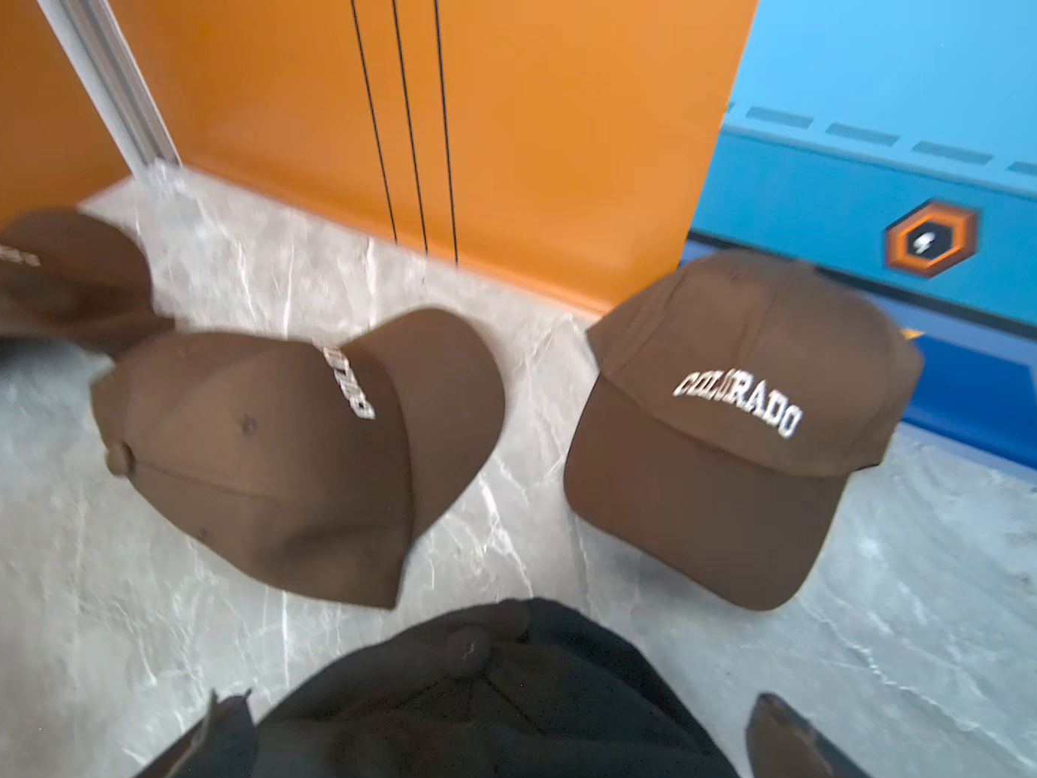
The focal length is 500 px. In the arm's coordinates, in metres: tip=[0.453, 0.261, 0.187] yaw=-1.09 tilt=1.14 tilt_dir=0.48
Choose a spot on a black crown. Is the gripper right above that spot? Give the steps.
Black crown: at (498, 773)
Going straight down, the gripper lands at: (503, 735)
Error right in the image ~ -0.001 m
Error up in the image ~ -0.006 m
Image right, in the arm's axes = (cos(yaw), sin(yaw)) = (cos(-1.09), sin(-1.09)) = (0.462, -0.887)
Image up, in the arm's axes = (-sin(yaw), cos(yaw)) = (0.887, 0.462)
Move = error right * image right + error up * image up = -0.001 * (0.462, -0.887) + (-0.006) * (0.887, 0.462) = (-0.006, -0.002) m
New position = tip + move = (0.453, 0.261) + (-0.006, -0.002) = (0.447, 0.259) m
Distance to move = sqrt((-0.006)**2 + (-0.002)**2) = 0.006 m
Lined up (within 0.02 m)? 0.006 < 0.02, so yes
